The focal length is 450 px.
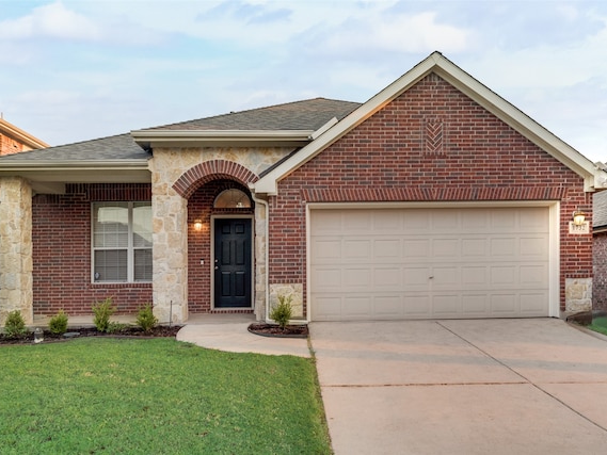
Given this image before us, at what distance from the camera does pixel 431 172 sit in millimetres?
8751

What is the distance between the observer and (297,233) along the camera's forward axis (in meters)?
8.62

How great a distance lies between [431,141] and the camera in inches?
345

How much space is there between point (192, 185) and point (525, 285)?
7028 mm

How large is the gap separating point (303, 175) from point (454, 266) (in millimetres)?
3583

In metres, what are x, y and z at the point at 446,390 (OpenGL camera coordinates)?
(1.62, -1.86, -5.15)

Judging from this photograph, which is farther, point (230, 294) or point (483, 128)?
point (230, 294)

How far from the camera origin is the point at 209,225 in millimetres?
10345

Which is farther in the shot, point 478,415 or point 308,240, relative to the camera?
point 308,240

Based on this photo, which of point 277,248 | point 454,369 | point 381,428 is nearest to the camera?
point 381,428

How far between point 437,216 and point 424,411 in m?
5.27

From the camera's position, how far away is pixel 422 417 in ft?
14.4

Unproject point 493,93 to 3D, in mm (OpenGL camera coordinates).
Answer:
(3587, 2543, -8597)

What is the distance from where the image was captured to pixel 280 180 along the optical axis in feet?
28.0

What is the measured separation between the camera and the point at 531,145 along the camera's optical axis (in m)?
8.84

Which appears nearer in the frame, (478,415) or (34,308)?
(478,415)

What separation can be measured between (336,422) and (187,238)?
21.1 ft

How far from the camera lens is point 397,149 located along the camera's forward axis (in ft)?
28.5

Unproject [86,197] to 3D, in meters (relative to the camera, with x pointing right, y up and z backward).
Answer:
(-5.09, 0.70, -10.39)

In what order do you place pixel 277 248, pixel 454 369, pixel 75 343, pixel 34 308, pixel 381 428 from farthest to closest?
1. pixel 34 308
2. pixel 277 248
3. pixel 75 343
4. pixel 454 369
5. pixel 381 428

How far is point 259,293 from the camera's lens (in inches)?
358

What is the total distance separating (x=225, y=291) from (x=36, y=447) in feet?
23.2

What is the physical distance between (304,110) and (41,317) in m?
8.14
